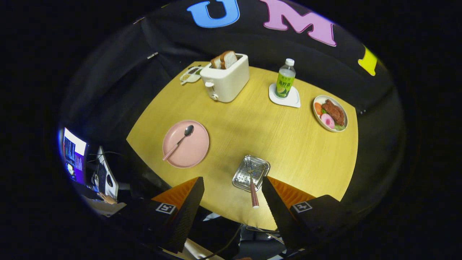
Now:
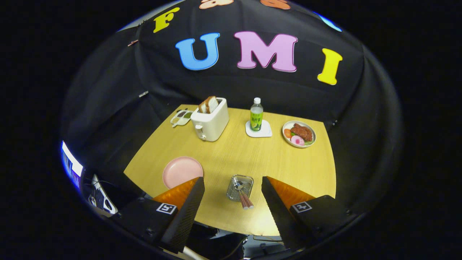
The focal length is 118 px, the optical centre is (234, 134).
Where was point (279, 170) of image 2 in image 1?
[300, 153]
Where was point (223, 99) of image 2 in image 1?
[244, 56]
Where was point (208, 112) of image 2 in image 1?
[222, 67]
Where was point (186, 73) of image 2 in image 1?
[201, 31]
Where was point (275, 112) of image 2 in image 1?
[307, 81]
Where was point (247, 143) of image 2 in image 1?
[268, 110]
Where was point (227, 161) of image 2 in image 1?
[241, 131]
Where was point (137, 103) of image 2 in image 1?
[145, 65]
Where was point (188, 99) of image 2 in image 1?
[203, 56]
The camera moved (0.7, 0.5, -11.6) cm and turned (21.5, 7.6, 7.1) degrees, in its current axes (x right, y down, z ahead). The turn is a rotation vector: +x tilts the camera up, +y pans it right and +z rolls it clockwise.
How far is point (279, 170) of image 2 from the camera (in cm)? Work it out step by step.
Same point in image 1: (300, 153)
Lens distortion: too large to triangulate
Depth by eye ≈ 44.9 cm
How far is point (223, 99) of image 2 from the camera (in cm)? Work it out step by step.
Same point in image 1: (244, 56)
Lens distortion: too large to triangulate
Depth by eye ≈ 61.7 cm
